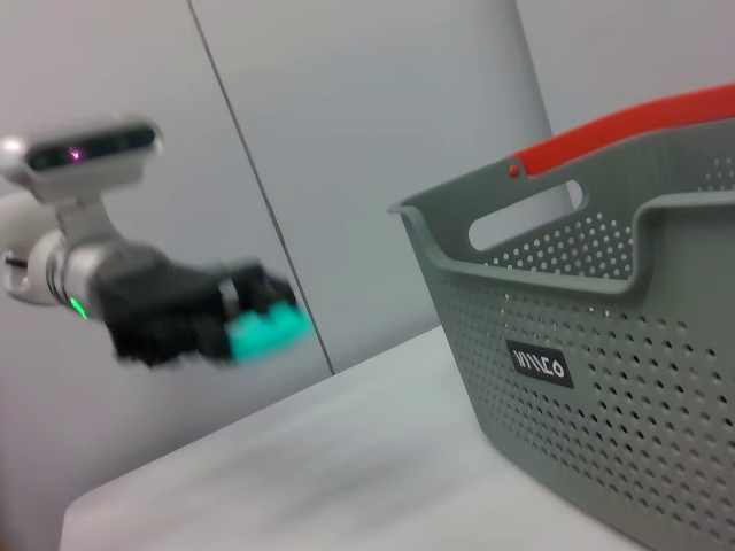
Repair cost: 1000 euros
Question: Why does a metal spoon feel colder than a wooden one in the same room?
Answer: Metal conducts heat away from your hand faster than wood does.

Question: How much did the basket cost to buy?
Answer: The photo can't tell me that.

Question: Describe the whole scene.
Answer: A grey plastic basket with small holes and a red handle stands on a white surface at the right. On the left is a blurry robot arm with a camera mounted on it and a black gripper with a turquoise part at its end. Behind them are plain pale panels.

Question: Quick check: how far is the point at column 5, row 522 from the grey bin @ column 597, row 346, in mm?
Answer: 729 mm.

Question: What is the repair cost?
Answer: The repair cost is 1000 euros.

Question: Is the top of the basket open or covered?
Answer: The top of the basket is open.

